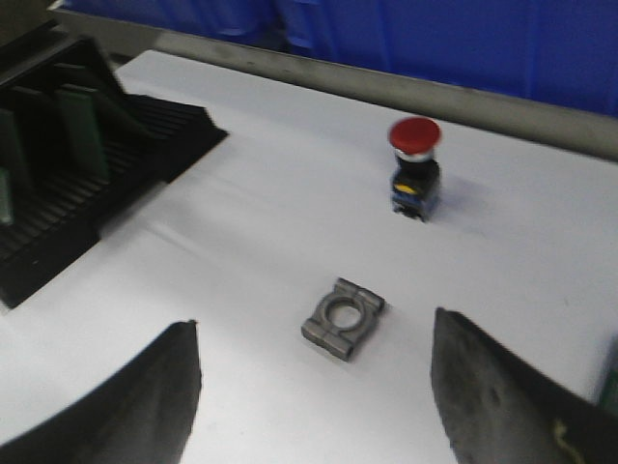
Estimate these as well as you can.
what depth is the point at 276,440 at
29.0 cm, roughly.
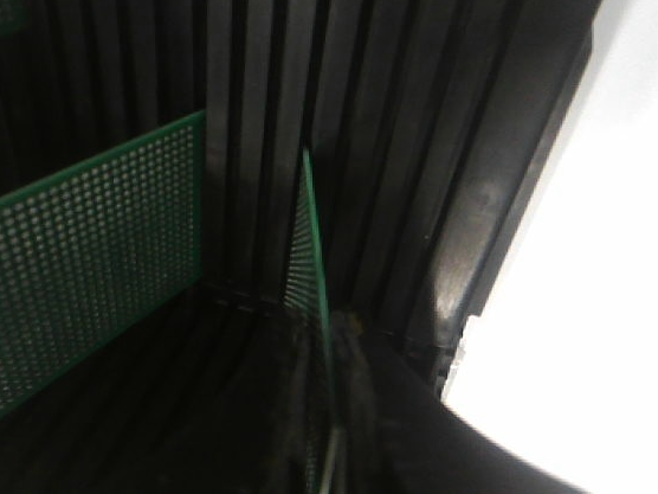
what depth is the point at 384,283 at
17.1 cm, roughly.
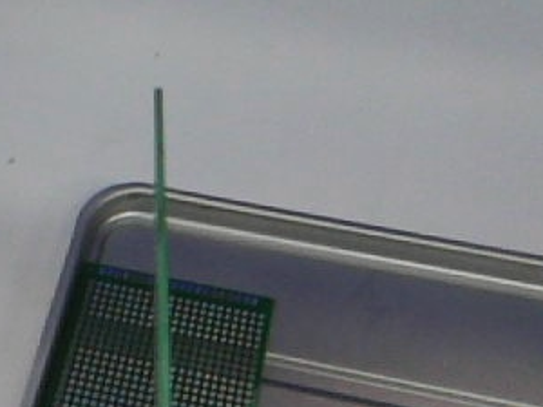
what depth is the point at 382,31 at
35.1 cm, roughly.
